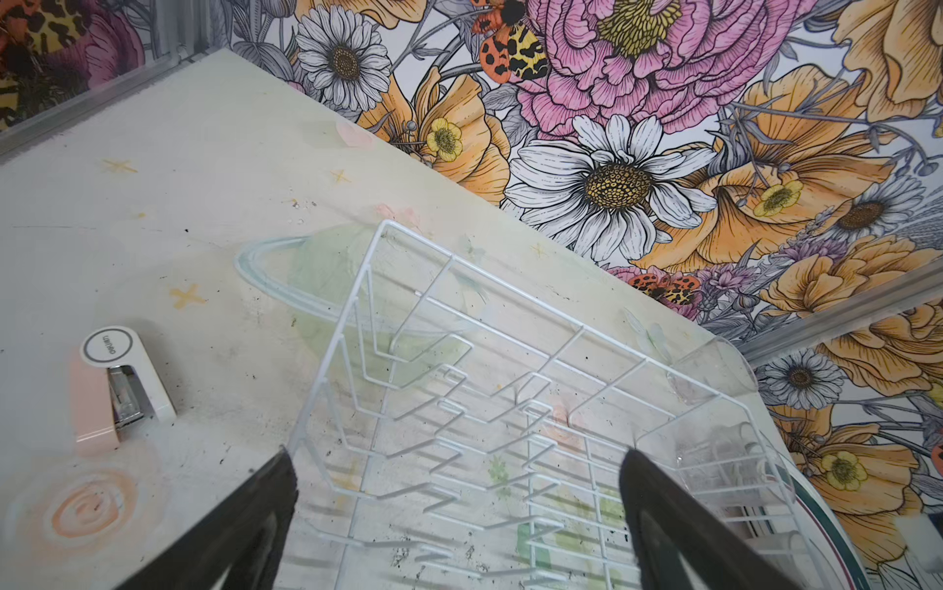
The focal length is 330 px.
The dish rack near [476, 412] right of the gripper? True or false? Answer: True
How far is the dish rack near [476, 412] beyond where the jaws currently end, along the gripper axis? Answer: 18.3 cm
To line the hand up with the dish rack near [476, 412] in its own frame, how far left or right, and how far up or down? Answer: Right: 2.0 cm, then down: 17.0 cm
